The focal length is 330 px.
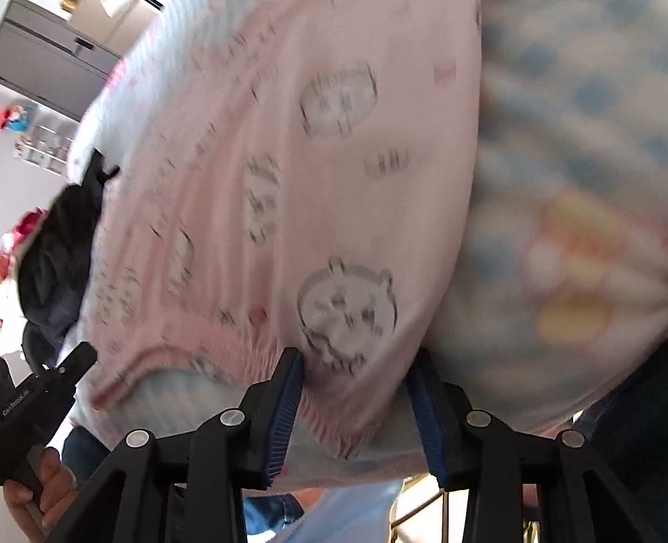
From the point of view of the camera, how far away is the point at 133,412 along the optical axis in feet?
0.740

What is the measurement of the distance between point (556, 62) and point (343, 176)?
0.095 meters

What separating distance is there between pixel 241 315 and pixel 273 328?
24 millimetres

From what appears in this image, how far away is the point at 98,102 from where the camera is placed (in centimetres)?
96.2

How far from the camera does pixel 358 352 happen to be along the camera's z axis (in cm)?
11.0

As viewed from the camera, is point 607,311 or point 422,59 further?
point 422,59

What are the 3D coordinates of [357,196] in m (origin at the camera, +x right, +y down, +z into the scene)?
(0.008, -0.028, 0.119)

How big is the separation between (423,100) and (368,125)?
24 mm

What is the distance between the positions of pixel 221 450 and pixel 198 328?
119 millimetres

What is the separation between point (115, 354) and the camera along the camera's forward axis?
0.234 m

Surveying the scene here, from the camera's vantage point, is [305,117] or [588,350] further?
[305,117]

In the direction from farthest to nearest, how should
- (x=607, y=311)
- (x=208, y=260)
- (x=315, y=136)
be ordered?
(x=208, y=260) > (x=315, y=136) > (x=607, y=311)

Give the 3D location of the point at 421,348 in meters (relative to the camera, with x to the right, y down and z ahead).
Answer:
(0.029, 0.026, 0.105)

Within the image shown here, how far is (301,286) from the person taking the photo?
0.414ft

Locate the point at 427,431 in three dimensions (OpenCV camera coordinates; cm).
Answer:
(2.6, 4.5, 8.2)

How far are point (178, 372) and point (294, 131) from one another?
0.527 ft

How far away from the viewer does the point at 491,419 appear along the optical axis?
7.1cm

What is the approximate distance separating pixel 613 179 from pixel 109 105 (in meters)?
1.266

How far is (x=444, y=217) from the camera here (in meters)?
0.097

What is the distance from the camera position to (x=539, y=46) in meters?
0.081

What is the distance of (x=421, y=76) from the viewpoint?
10.9 centimetres

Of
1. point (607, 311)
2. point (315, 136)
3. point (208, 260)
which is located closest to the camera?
point (607, 311)

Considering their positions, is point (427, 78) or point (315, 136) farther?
point (315, 136)
